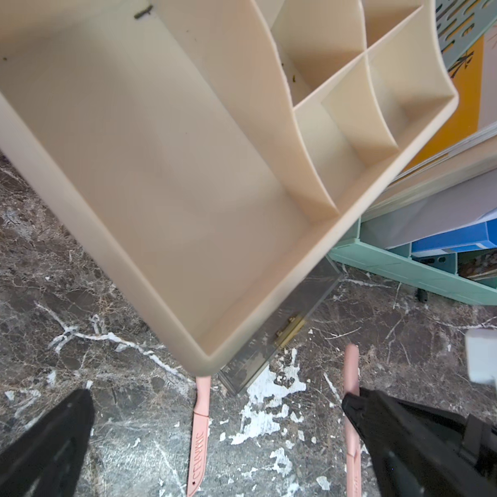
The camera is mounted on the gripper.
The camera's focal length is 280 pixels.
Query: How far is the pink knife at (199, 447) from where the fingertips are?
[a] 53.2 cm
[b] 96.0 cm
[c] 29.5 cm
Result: [c] 29.5 cm
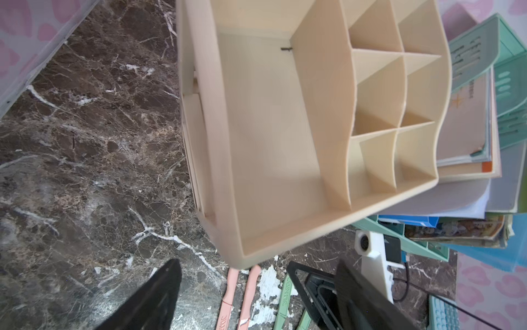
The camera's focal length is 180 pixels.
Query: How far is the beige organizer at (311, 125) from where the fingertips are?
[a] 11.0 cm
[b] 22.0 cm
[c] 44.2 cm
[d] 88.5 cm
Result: [a] 11.0 cm
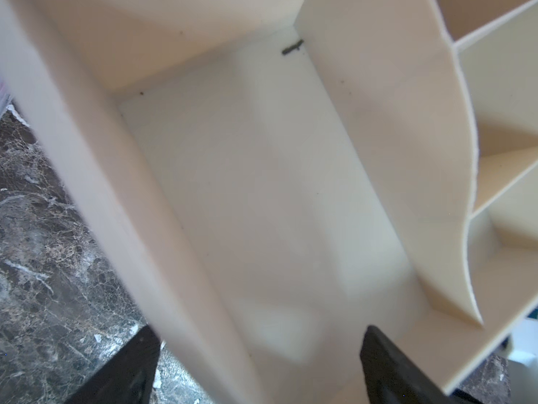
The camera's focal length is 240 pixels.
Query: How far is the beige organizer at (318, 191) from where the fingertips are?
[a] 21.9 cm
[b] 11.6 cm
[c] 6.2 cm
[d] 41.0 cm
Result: [c] 6.2 cm
